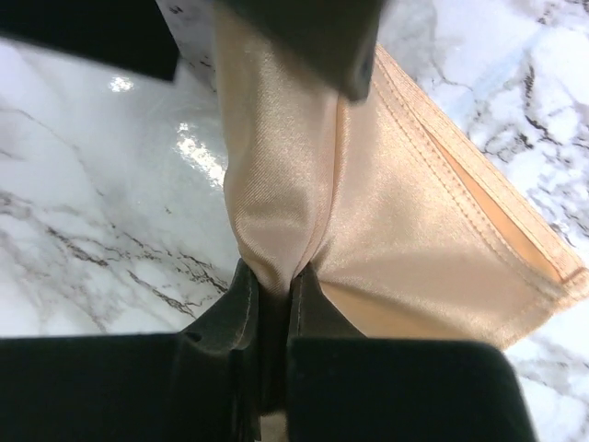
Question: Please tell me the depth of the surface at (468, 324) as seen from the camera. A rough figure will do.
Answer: 15 cm

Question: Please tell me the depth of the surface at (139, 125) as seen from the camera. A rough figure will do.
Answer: 14 cm

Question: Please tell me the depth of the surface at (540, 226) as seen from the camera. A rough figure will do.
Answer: 14 cm

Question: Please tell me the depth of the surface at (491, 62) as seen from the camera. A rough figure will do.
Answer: 13 cm

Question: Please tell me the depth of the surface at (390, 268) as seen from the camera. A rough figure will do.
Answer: 15 cm

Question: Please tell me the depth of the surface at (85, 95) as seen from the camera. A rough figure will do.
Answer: 14 cm

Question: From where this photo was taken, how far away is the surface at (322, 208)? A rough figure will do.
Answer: 13 cm

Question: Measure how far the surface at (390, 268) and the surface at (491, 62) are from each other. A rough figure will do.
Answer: 9 cm

